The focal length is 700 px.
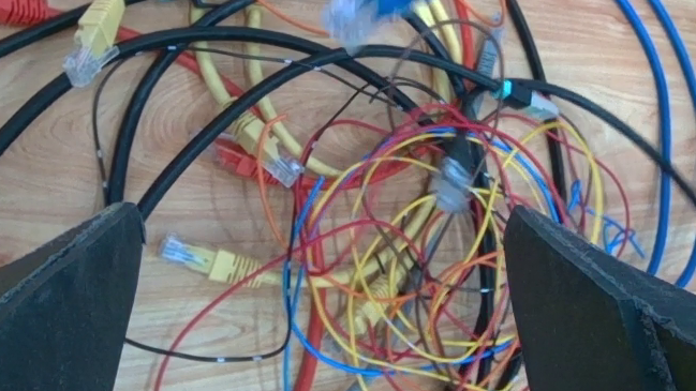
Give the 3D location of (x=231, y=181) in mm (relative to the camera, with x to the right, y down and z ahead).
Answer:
(-51, -6, 304)

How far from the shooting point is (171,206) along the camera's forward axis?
0.288m

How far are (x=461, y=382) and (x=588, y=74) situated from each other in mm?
224

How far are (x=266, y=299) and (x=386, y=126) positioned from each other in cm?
10.7

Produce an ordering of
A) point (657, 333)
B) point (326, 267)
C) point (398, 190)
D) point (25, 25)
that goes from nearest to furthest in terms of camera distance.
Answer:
point (657, 333), point (25, 25), point (326, 267), point (398, 190)

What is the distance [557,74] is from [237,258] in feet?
0.829

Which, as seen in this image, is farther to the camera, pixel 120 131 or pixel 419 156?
pixel 419 156

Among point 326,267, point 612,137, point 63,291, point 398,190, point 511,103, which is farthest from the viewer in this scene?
point 612,137

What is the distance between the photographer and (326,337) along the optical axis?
1.038ft

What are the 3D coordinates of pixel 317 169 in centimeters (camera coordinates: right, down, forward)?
(-1.4, -1.2, 32.1)

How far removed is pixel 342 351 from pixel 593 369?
8.80 inches

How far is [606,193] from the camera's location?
446 millimetres

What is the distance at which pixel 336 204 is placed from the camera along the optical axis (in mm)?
327

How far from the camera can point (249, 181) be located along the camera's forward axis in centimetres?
30.9

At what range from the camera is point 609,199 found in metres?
0.446

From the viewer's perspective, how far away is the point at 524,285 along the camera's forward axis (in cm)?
13.7

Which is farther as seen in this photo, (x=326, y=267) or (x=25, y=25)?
(x=326, y=267)

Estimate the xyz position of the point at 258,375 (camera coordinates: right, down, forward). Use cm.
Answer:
(-3.8, 7.5, 29.9)

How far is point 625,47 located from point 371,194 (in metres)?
0.251

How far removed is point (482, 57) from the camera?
1.271 feet

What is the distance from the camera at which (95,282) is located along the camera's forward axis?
120 mm

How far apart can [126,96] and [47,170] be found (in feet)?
0.144

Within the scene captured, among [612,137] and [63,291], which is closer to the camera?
[63,291]
